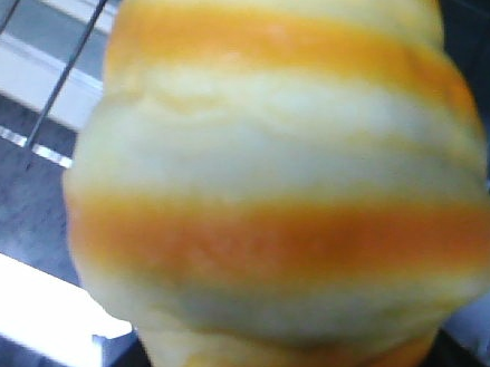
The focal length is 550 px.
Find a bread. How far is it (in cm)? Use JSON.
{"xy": [282, 210], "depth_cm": 7.6}
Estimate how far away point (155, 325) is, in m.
0.08
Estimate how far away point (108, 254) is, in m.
0.08
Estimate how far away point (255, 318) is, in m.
0.08
